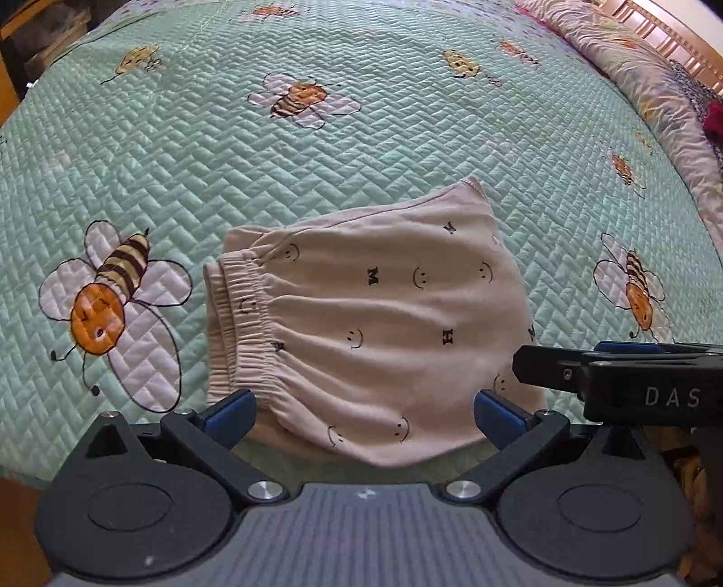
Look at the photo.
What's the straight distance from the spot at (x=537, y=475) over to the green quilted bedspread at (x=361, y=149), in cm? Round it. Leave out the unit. 34
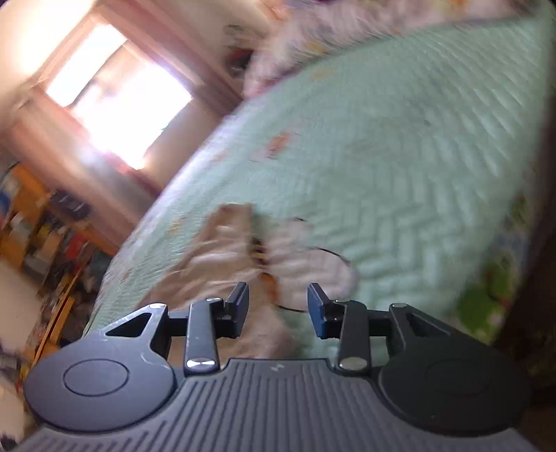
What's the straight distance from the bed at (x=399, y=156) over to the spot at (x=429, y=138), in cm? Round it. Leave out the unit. 3
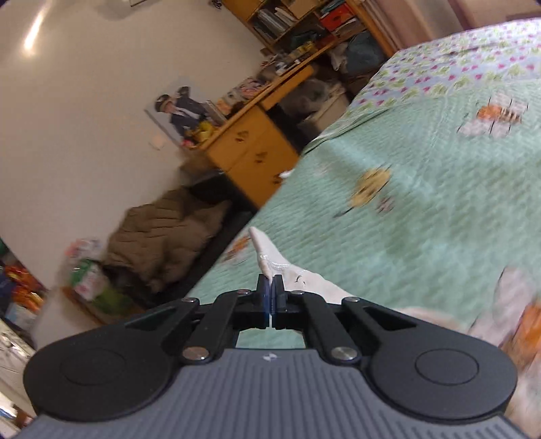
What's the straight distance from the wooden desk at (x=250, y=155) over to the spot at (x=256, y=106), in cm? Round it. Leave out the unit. 30
